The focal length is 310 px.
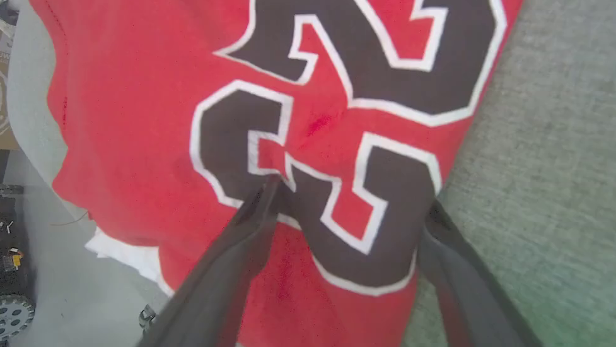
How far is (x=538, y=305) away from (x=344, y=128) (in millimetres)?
65

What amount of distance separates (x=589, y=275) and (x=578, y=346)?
0.017 metres

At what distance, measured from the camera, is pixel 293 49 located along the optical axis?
9.5 cm

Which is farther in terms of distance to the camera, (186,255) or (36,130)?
(36,130)

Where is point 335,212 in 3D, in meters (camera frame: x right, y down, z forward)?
(0.008, 0.011, 0.087)

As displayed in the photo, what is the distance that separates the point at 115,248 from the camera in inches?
6.34

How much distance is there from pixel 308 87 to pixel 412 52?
30mm

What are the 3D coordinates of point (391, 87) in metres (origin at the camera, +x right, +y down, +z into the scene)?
(0.022, -0.023, 0.081)

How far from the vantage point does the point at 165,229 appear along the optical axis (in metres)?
0.123

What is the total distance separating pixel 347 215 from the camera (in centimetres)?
8.6

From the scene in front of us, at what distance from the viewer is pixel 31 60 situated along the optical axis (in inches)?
10.78

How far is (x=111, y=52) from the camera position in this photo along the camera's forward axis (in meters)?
0.132

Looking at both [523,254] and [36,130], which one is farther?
[36,130]

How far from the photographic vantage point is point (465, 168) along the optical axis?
7.6cm

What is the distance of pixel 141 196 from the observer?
0.415 feet

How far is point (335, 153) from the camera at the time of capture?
0.283 feet

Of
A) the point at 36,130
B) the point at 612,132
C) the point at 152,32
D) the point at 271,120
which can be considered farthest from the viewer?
the point at 36,130

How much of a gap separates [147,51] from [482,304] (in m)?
0.137

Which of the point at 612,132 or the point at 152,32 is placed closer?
the point at 612,132

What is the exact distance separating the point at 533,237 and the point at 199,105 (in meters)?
0.106

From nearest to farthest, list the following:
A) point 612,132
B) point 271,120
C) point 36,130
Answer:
1. point 612,132
2. point 271,120
3. point 36,130

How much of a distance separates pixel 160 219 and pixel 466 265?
10.6cm

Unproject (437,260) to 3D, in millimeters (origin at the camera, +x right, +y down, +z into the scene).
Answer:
(31, 20, 73)
